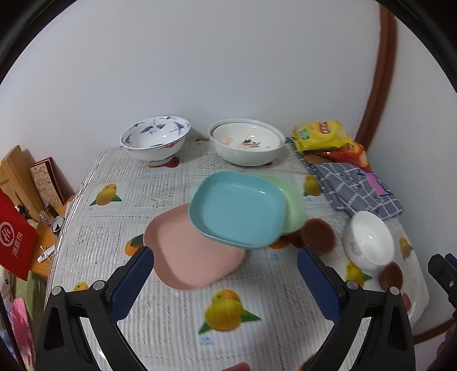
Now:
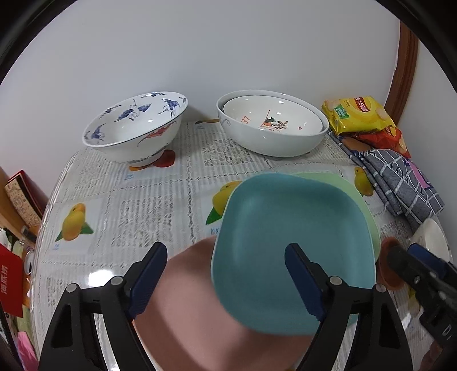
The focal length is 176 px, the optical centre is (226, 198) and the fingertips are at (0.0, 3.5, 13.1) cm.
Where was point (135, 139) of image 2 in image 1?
[155, 148]
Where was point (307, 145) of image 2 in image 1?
[265, 158]
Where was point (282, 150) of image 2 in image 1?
[247, 161]
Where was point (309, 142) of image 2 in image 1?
[266, 156]
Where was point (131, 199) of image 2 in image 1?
[149, 184]
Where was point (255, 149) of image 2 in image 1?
[230, 160]
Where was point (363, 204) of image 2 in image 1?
[298, 197]
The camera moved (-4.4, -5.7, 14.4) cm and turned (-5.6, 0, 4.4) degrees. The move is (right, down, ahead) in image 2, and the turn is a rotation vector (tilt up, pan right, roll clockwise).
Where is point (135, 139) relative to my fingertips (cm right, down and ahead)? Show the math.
Same point in image 1: (155, 148)
Lens distortion: too large to triangulate
Depth ≈ 18.3 cm
Right of the camera ≈ -10.9 cm
Down from the camera ≈ -7.1 cm
From the fingertips = (right, down, depth) − fingertips = (-10.9, -7.1, 18.3) − (0.0, 3.5, 13.1) = (-10.9, -10.6, 5.2) cm
Between the fingers? no
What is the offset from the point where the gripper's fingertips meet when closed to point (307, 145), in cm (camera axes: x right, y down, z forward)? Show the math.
Same point in image 1: (265, 158)
Lens distortion: too large to triangulate
Depth ≈ 23.4 cm
Right of the camera ≈ 12.1 cm
Down from the camera ≈ -7.9 cm
From the fingertips = (right, down, depth) − fingertips = (12.1, -7.9, 23.4) − (0.0, 3.5, 13.1) = (12.1, -11.4, 10.3) cm
Between the fingers? no
